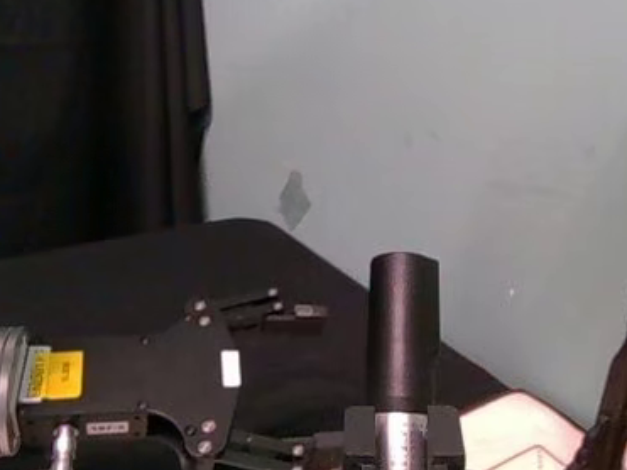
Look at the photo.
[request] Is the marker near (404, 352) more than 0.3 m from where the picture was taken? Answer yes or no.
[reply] No
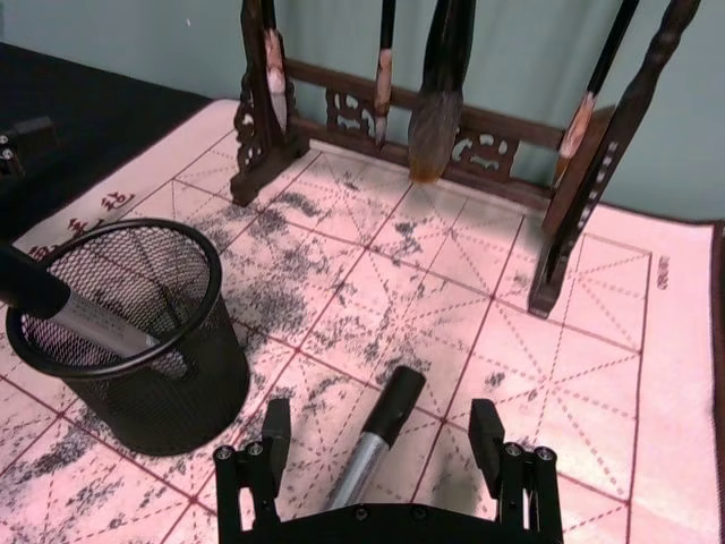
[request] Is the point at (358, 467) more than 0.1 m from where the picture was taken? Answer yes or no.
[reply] Yes
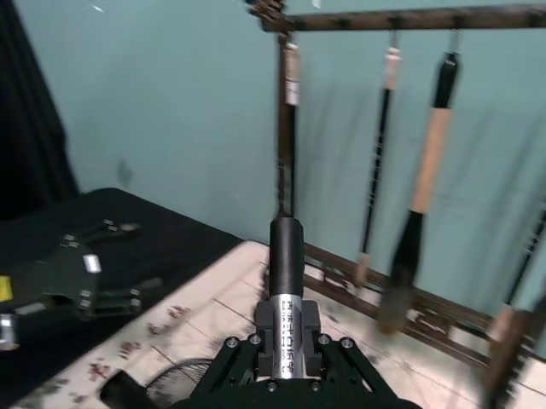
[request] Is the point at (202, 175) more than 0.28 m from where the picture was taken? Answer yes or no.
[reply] Yes
